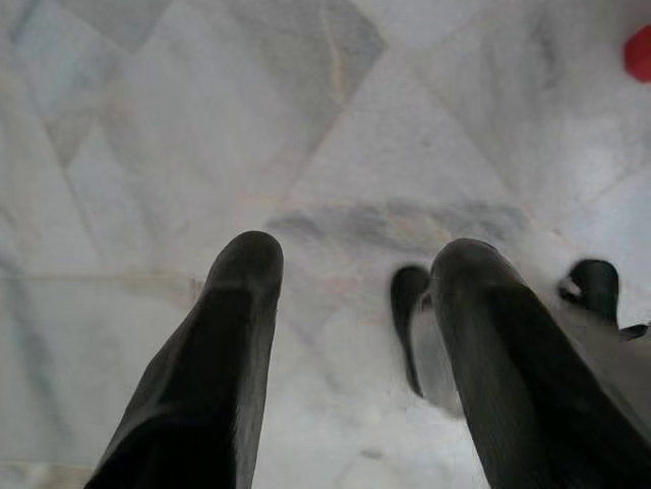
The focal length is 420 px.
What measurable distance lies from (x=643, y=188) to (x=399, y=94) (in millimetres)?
382

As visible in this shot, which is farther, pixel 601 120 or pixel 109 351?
pixel 109 351

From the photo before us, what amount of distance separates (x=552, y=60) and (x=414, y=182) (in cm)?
26.9

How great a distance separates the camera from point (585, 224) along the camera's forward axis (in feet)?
1.98

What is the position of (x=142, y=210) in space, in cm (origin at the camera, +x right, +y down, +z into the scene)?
(-30.0, -5.7, 66.9)

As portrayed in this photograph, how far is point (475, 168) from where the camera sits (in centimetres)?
61.2

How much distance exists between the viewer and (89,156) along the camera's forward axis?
680 millimetres

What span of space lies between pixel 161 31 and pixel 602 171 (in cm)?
71.4

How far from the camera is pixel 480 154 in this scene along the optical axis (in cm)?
61.1

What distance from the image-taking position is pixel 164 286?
0.67 m

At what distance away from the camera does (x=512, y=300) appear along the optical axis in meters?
0.07

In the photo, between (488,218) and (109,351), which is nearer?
(488,218)

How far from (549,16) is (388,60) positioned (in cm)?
24.3

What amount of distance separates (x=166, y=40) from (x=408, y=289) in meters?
0.55

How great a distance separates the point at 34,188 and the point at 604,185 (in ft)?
3.00

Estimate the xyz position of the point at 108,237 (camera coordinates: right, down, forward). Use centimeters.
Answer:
(-36.3, -1.2, 68.1)

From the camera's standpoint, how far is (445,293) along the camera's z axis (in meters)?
0.09

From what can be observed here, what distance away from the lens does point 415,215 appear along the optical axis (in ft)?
2.04

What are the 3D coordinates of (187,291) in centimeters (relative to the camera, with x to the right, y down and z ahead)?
(-22.6, 7.5, 66.8)

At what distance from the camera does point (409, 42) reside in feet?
2.02
